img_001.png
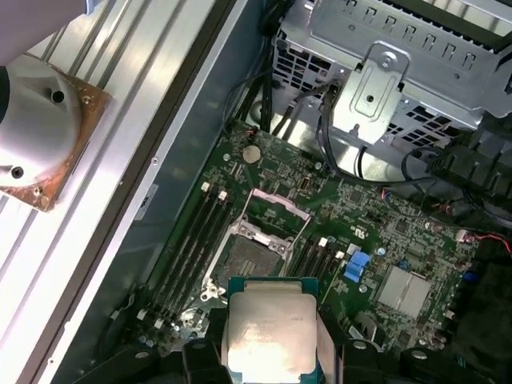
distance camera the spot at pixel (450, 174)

Maybe 27.7 cm.

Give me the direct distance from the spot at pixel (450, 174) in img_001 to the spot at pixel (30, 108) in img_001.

Just about 39.4 cm.

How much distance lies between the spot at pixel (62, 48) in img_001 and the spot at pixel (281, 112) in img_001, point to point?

Just about 27.9 cm.

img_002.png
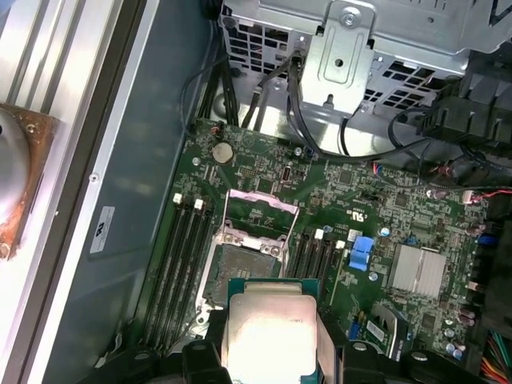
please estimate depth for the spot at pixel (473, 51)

Close to 23.6 cm.

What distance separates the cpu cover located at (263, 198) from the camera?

The depth is 30.8 cm.

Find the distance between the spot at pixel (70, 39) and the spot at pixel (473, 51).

I get 38.9 cm.

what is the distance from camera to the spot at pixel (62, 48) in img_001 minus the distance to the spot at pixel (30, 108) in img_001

The spot at pixel (62, 48) in img_001 sits 8.3 cm further back.

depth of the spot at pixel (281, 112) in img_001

It's roughly 37.2 cm from the lens.

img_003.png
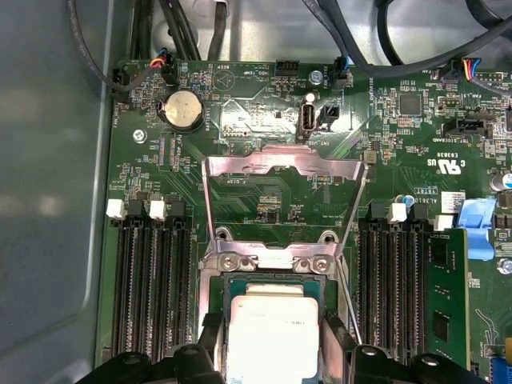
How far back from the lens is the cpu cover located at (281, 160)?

The cpu cover located at (281, 160) sits about 11.5 cm away.

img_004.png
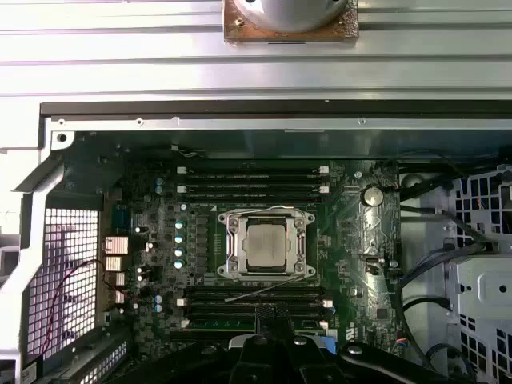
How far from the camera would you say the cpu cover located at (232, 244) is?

The cpu cover located at (232, 244) sits about 33.2 cm away.

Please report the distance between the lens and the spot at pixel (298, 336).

Around 11.7 cm.

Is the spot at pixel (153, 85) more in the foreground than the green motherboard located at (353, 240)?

yep

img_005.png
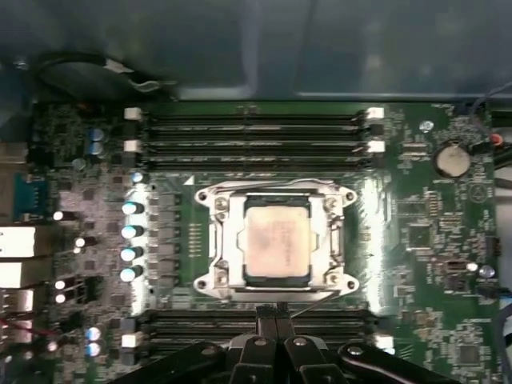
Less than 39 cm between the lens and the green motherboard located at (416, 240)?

yep

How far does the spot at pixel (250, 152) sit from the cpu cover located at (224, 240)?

~5.7 cm

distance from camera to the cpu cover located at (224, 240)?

It's roughly 19.7 cm from the lens.

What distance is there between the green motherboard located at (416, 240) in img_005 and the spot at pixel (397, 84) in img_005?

9.8 cm or so.

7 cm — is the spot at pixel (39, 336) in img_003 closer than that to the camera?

nope

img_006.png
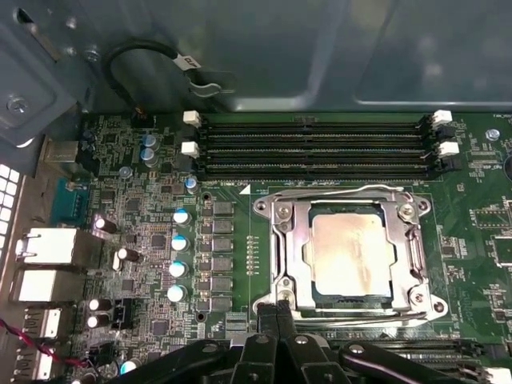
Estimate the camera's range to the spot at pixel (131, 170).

19.1 cm from the camera.

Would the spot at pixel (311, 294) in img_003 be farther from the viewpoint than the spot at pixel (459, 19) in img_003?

nope

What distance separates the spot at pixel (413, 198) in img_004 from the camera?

Its depth is about 35.1 cm.

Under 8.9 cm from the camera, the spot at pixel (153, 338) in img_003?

nope

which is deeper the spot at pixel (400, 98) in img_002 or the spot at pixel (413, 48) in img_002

The spot at pixel (400, 98) in img_002 is farther.

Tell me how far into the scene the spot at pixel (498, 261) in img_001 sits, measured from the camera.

About 31.1 cm from the camera.

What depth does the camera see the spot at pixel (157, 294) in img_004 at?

About 33.2 cm from the camera.

